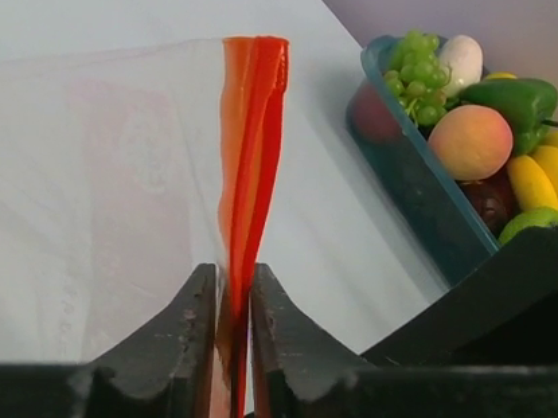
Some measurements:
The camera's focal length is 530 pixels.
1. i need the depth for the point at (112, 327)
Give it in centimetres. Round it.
About 34 cm from the camera.
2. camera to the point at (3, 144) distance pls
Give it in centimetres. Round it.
I'd say 36 cm.
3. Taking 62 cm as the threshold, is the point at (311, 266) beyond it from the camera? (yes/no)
no
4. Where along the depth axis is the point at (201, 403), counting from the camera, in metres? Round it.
It's 0.09 m away.
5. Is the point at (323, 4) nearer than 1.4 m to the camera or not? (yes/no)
yes
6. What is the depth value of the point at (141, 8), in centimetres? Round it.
I'd say 52 cm.
